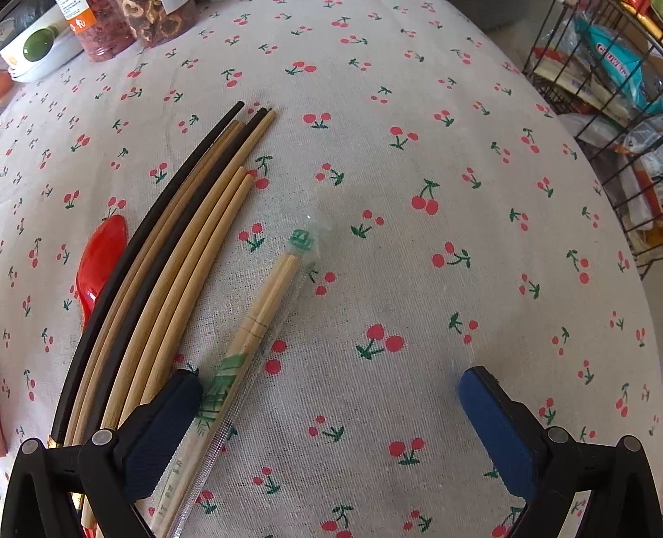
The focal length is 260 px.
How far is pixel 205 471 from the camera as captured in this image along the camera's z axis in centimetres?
9.7

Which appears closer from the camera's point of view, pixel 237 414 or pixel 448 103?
pixel 237 414

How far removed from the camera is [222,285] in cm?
11.7

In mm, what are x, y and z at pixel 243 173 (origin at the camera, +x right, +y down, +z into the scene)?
(-39, -46, 126)

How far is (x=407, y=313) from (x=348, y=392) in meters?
0.04

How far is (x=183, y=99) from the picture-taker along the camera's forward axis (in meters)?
0.14

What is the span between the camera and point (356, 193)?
0.418 feet

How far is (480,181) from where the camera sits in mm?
131

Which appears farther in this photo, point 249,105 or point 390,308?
point 249,105

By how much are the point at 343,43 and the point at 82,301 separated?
0.21 meters

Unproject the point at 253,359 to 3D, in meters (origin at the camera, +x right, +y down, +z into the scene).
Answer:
(-0.030, 0.031, 0.110)

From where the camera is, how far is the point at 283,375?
0.356 ft

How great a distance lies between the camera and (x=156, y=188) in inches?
5.02

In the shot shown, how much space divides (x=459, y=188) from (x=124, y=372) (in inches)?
6.58

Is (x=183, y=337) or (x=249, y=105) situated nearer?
(x=183, y=337)

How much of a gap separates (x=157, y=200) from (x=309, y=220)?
7.1 centimetres

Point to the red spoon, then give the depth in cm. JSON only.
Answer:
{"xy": [102, 259], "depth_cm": 11.4}

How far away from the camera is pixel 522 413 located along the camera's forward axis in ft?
0.24
